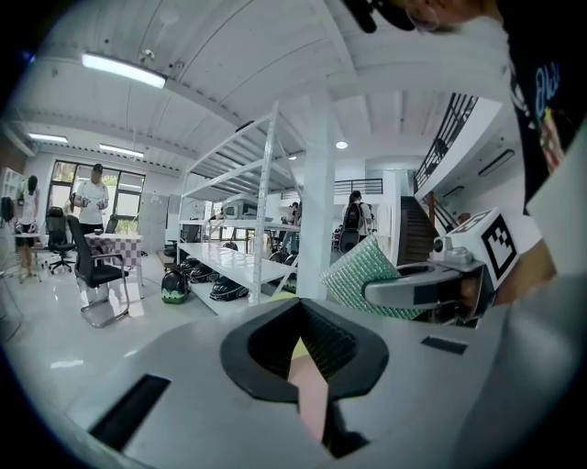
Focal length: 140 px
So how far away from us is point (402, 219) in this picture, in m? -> It's 2.438 meters away.
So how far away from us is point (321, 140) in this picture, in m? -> It's 1.168 meters away.
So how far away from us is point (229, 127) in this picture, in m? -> It's 2.247 meters away.
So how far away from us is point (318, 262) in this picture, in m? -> It's 1.145 meters away.
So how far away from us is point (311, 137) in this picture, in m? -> It's 1.222 meters away.
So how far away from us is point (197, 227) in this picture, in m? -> It's 2.626 meters away.
